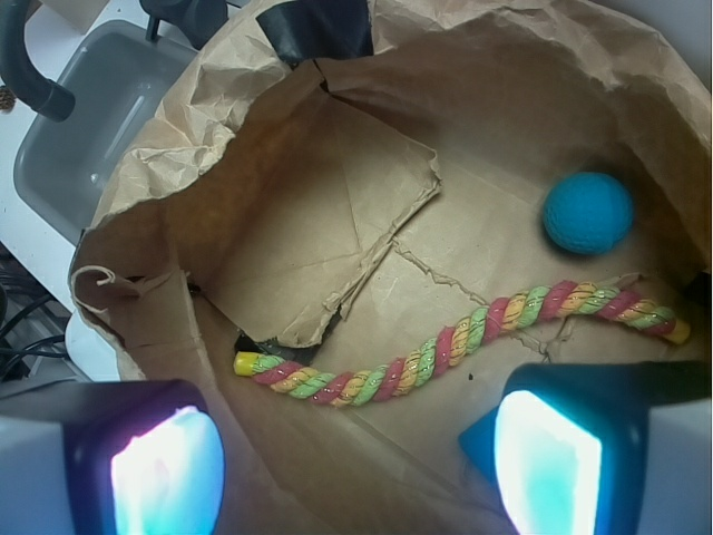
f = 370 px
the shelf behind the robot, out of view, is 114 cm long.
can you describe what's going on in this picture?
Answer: the camera looks down into an open brown paper bag holding a twisted colourful rope-like thing, a blue ball and a partly hidden blue object. two glowing gripper fingers show at the bottom, and a grey toy-like sink sits on a white surface outside the bag.
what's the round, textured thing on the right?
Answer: a blue ball
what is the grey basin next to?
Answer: it's next to the big open brown paper bag.
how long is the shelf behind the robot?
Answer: the shelf behind the robot is 114 cm long.
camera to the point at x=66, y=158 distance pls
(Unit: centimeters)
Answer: 34.4 centimetres
